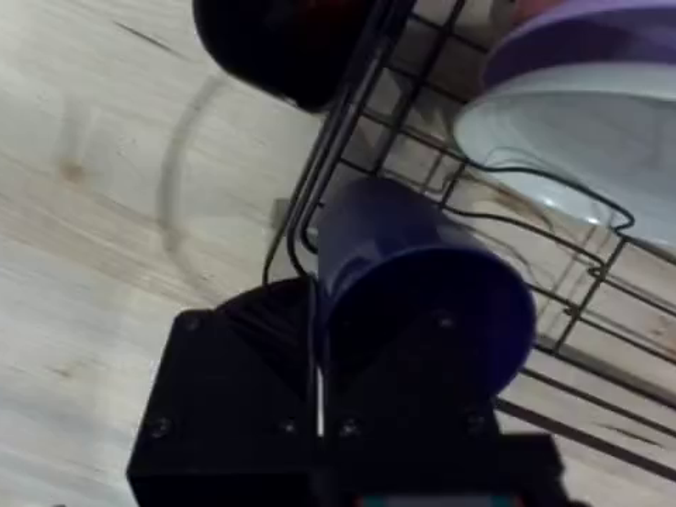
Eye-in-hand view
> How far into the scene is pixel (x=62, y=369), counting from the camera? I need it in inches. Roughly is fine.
13 in.
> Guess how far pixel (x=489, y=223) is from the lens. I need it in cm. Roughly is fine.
32 cm.
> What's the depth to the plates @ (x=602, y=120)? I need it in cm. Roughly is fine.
22 cm.
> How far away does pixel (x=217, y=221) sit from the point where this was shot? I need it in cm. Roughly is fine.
30 cm.
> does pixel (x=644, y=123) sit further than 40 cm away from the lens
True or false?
False.
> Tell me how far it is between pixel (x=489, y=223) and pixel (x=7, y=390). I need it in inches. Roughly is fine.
13 in.
